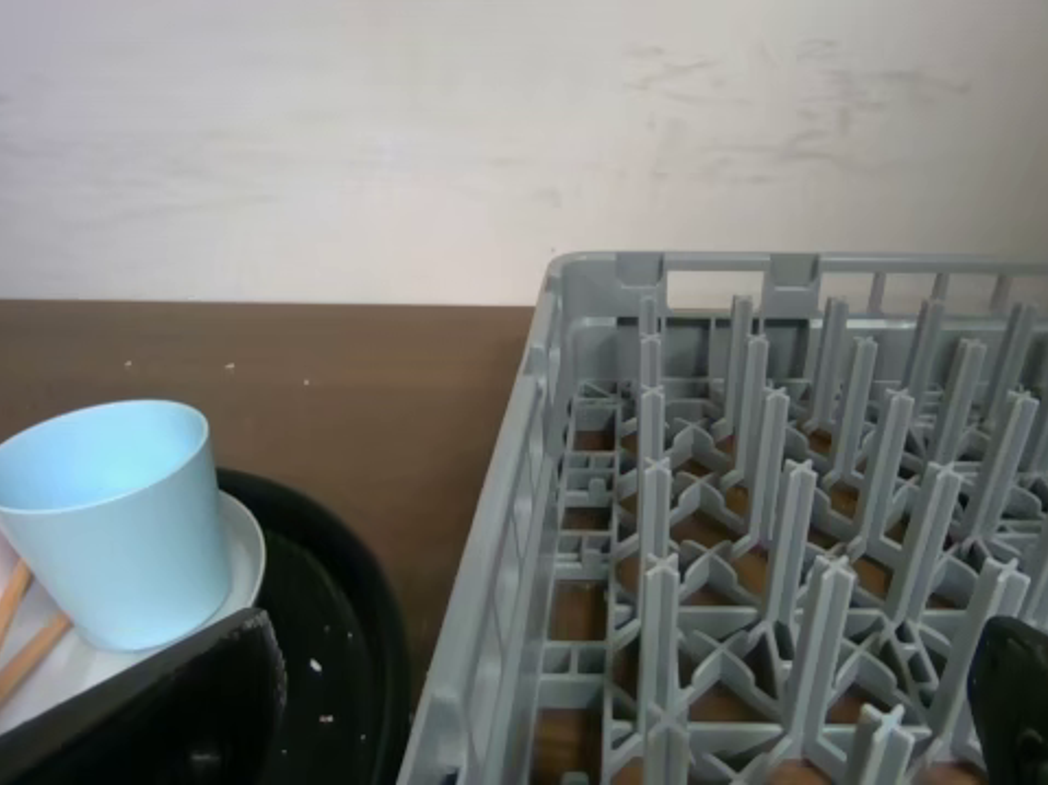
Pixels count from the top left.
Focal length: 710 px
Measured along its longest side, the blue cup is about 9.9 cm.
